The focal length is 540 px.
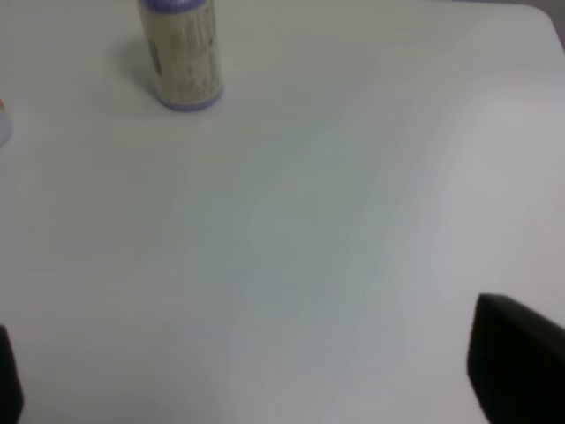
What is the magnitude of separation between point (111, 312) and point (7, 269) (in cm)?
9.1

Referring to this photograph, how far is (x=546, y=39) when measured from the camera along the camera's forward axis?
1.926 ft

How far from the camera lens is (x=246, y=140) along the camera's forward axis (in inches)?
19.45

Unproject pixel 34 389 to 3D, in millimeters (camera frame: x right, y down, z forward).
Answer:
(-166, 109, 359)

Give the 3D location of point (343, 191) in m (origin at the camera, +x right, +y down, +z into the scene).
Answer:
(0.048, -0.027, 0.462)

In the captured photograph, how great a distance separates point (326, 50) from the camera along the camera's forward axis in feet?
1.869

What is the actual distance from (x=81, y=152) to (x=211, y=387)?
247mm

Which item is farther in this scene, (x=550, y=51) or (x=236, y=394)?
(x=550, y=51)

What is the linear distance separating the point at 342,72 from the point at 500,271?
0.255 m

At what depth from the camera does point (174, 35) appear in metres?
0.455

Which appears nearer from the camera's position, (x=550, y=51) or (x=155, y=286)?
(x=155, y=286)

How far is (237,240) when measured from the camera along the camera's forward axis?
1.410 ft

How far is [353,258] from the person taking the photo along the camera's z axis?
16.67 inches

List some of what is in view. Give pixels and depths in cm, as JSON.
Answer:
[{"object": "purple-lidded canister", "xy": [181, 53], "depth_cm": 46.9}]

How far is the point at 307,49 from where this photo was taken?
1.870ft

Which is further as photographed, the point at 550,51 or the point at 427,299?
the point at 550,51

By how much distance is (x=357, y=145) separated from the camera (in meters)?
0.493

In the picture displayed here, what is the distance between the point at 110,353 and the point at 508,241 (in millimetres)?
313
